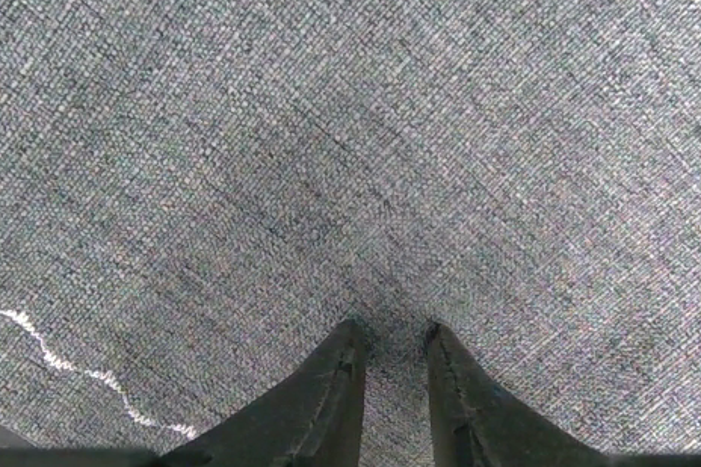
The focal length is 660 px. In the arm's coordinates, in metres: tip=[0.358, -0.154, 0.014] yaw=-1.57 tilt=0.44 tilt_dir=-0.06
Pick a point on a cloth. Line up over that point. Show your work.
Cloth: pixel (630, 127)
Where the gripper would land: (393, 333)
Error right in the picture ≈ 0.046 m
Error up in the picture ≈ 0.048 m
Picture right, in the arm's axes = (cos(yaw), sin(yaw)) = (cos(-1.57), sin(-1.57)) = (0.001, -1.000)
Picture up, in the arm's axes = (-sin(yaw), cos(yaw)) = (1.000, 0.001)
Move = error right * picture right + error up * picture up = 0.046 * (0.001, -1.000) + 0.048 * (1.000, 0.001) = (0.048, -0.046) m
New position = tip + move = (0.358, -0.154) + (0.048, -0.046) = (0.406, -0.200) m
Length of the move = sqrt(0.048^2 + (-0.046)^2) = 0.066 m
Lined up before the move (within 0.02 m)? 0.066 >= 0.02, so no
